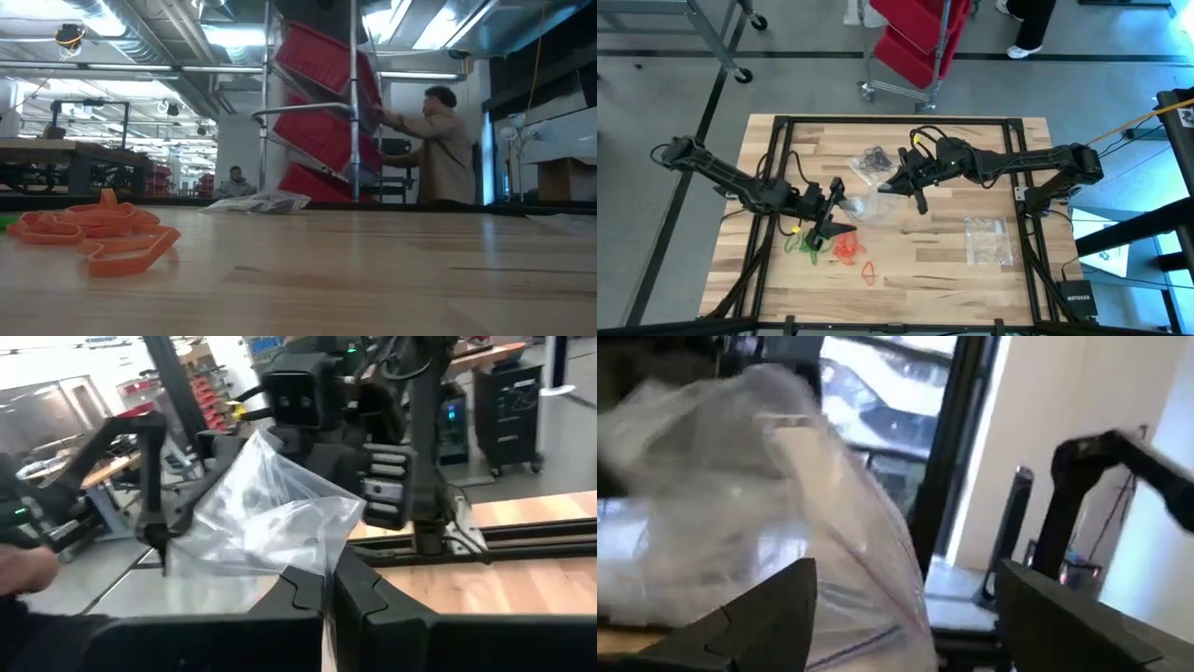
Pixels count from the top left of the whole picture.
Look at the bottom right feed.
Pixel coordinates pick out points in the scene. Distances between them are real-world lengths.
Please give distance of point (984, 425) from point (861, 377). Round it. From point (984, 425) to point (861, 377) it is 100 cm.
how much deeper in the frame is point (1072, 355) than point (941, 439)
Round it. With point (941, 439) set to zero depth, point (1072, 355) sits at 241 cm.
camera to point (1111, 573) distance pls
Round it. Point (1111, 573) sits 342 cm from the camera.
I'd like the distance from the camera to point (984, 425). Round it. The z-distance from the camera to point (984, 425) is 317 cm.
how far away is point (1111, 573) from point (1077, 400)
Round it. Measured point to point, point (1077, 400) and point (1111, 573) are 138 cm apart.
What distance separates point (1077, 400) from the camera? Round it. The estimated depth of point (1077, 400) from the camera is 314 cm.
How far does point (861, 377) lie from the point of view of this shot? Round it. The estimated depth of point (861, 377) from the camera is 314 cm.
